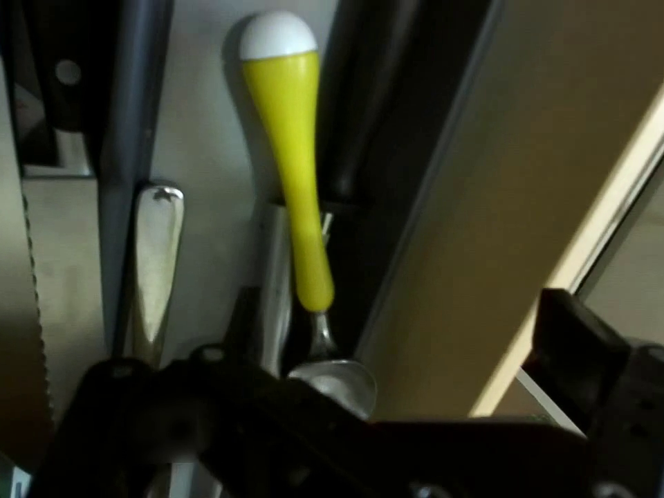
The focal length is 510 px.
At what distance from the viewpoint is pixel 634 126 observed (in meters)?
0.164

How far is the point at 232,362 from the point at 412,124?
129 millimetres

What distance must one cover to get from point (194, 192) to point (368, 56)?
3.44 inches

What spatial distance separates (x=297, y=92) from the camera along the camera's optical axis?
0.577 feet

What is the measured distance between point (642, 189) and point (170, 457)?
2.338 ft

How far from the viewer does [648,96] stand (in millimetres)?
161

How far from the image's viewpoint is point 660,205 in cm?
64.8

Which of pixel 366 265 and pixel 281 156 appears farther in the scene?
pixel 366 265

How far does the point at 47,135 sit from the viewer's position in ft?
0.546

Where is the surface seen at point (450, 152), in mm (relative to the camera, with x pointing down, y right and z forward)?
(-41, 49, 217)

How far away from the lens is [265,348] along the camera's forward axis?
22.2cm

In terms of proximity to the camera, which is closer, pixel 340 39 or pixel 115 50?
pixel 115 50

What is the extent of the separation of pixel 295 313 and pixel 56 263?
0.098 meters

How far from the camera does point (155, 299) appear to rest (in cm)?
21.9

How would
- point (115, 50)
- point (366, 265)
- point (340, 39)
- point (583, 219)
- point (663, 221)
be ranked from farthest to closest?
point (663, 221) > point (366, 265) > point (340, 39) > point (583, 219) > point (115, 50)

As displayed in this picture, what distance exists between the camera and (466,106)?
0.693ft

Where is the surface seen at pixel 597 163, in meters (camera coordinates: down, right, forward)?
(-0.028, 0.086, 0.172)

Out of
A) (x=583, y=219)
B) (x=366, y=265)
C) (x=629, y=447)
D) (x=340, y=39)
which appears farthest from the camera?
(x=366, y=265)

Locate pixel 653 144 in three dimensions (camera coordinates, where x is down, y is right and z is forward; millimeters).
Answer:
(-33, 102, 169)

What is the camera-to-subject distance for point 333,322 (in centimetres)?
24.3

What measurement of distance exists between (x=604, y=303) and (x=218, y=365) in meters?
0.700

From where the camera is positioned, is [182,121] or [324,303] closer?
[182,121]

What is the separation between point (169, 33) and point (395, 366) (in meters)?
0.170
